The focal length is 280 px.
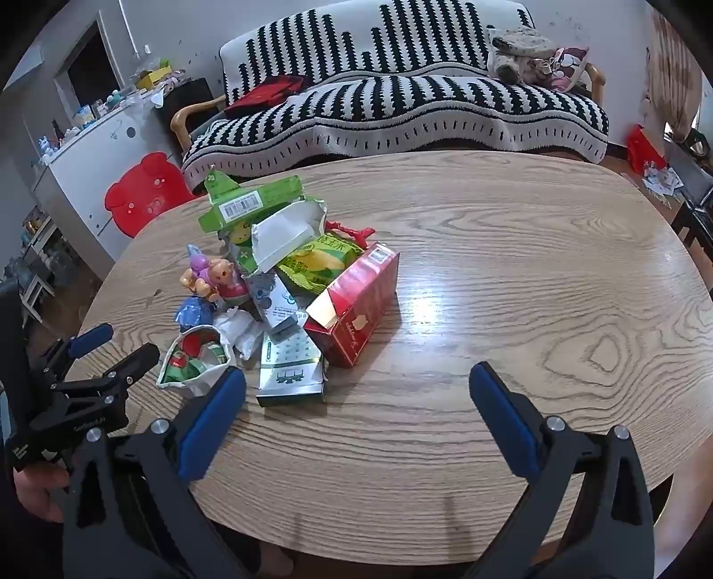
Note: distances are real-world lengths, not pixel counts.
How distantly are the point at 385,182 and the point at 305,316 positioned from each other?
0.25 m

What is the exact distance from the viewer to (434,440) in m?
0.17

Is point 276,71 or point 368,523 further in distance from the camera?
point 276,71

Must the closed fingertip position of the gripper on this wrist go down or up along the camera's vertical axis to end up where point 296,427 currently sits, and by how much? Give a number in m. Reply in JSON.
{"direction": "down", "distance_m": 0.073}

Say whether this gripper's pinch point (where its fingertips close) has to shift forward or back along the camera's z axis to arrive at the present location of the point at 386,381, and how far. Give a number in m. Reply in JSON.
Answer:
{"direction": "forward", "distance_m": 0.079}

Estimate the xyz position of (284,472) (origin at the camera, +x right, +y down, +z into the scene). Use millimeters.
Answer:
(-57, 141, 174)

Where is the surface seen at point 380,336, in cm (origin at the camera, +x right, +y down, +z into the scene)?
(1.9, 3.9, 23.4)

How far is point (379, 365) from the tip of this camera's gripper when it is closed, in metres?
0.09

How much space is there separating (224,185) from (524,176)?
0.41 metres

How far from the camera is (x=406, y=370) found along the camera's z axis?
21.0cm

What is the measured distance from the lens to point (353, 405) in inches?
7.92

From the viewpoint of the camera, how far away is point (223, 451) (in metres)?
0.19

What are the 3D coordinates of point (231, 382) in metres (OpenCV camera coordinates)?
(-0.050, 0.036, 0.096)

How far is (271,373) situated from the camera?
0.21 meters

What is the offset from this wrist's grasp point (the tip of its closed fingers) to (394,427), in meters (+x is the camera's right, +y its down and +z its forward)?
(0.026, 0.064, 0.055)

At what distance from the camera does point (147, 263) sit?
41.5 cm

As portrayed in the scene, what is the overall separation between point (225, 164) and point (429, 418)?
1008mm

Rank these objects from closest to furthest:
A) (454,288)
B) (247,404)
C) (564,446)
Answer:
(564,446) → (247,404) → (454,288)

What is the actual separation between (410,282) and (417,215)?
0.346 feet

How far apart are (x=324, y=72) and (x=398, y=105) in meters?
0.59

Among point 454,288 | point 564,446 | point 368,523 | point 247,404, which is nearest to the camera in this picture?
point 564,446

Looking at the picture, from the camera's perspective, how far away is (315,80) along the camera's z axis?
3.157 ft

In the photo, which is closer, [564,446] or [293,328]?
[564,446]

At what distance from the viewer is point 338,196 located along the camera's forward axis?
38.3cm

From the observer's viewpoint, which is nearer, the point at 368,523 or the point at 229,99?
the point at 368,523

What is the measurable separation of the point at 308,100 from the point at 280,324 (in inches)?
34.32

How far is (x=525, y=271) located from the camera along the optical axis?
241 mm
